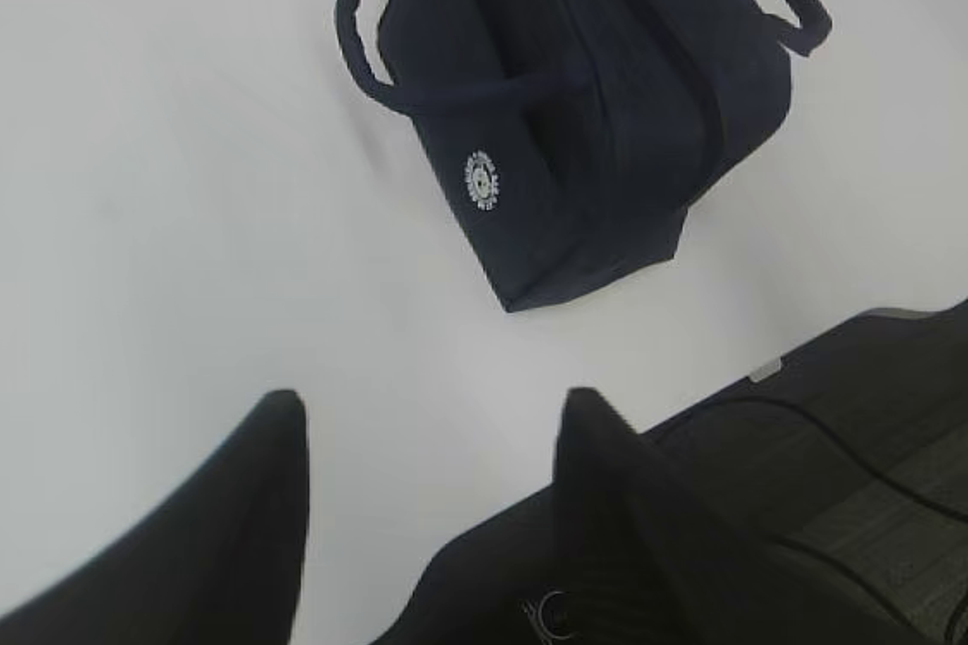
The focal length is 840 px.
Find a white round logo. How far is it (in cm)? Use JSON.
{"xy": [480, 176], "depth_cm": 49.1}
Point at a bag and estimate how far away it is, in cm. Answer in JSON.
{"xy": [583, 61], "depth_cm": 38.7}
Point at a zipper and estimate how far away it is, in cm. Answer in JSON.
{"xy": [645, 12], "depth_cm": 40.4}
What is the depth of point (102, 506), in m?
0.47
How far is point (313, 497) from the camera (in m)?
0.48
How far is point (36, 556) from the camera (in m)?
0.46
